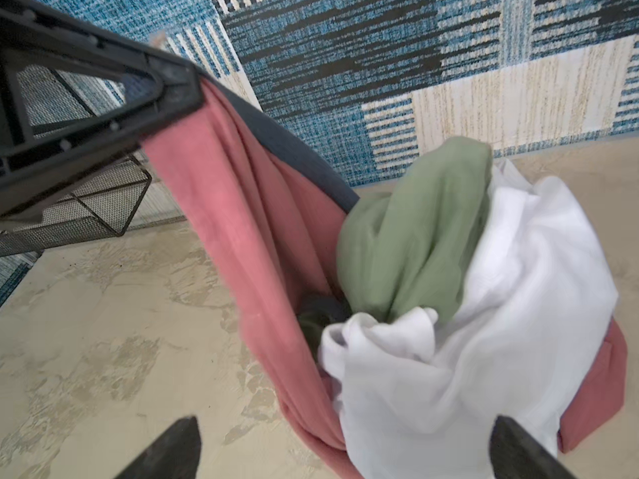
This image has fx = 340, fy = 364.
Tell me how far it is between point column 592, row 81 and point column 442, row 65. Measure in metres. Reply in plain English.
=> A string stretched from point column 592, row 81 to point column 442, row 65 would measure 0.187 m.
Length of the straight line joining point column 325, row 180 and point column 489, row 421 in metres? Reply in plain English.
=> The vector from point column 325, row 180 to point column 489, row 421 has a length of 0.135 m.
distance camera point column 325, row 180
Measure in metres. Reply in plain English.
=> From the viewpoint of this photo, point column 325, row 180 is 0.175 m away.
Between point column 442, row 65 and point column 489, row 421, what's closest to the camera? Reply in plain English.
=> From the camera's viewpoint, the closer of point column 442, row 65 and point column 489, row 421 is point column 489, row 421.
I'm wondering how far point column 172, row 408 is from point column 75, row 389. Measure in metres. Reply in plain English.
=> Point column 172, row 408 lies at a distance from point column 75, row 389 of about 0.172 m.
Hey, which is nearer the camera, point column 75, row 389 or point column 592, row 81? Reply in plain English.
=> Between point column 592, row 81 and point column 75, row 389, the nearer to the camera turns out to be point column 592, row 81.
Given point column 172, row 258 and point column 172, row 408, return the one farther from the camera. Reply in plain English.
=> Measured from the camera, the farther of point column 172, row 258 and point column 172, row 408 is point column 172, row 258.
